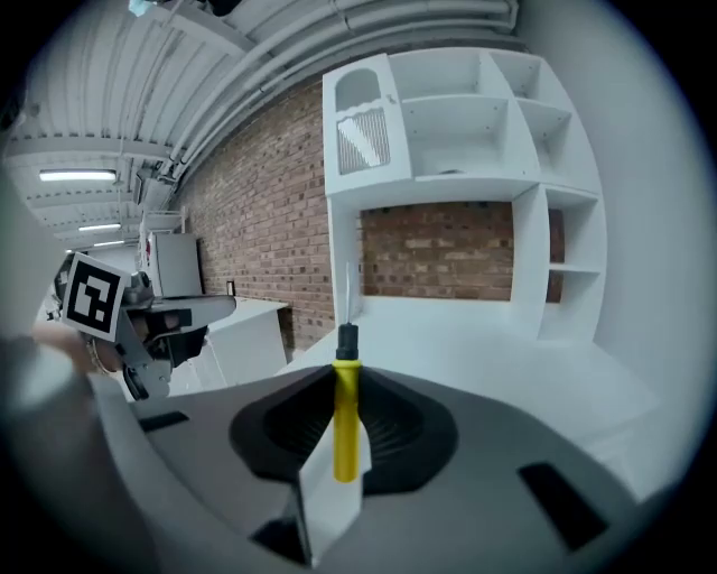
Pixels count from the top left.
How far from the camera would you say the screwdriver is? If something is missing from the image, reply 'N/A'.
Close to 9.9 centimeters.

